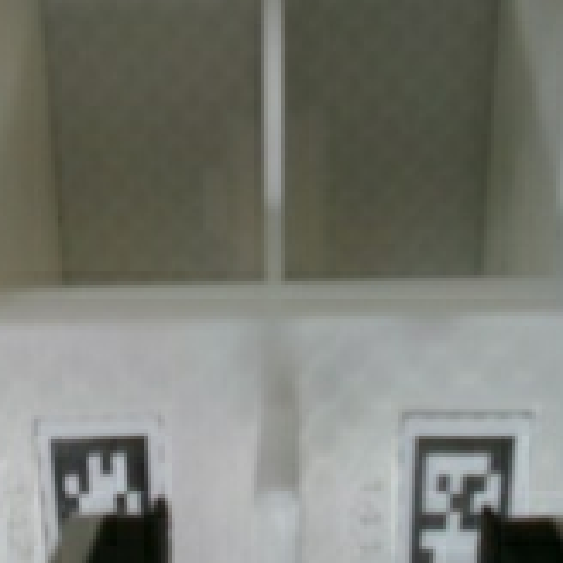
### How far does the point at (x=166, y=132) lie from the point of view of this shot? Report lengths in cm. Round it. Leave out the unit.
15

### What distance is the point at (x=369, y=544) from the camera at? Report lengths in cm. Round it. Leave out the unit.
12

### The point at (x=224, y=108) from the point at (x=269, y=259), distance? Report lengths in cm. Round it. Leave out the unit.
4

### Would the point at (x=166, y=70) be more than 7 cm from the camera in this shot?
yes

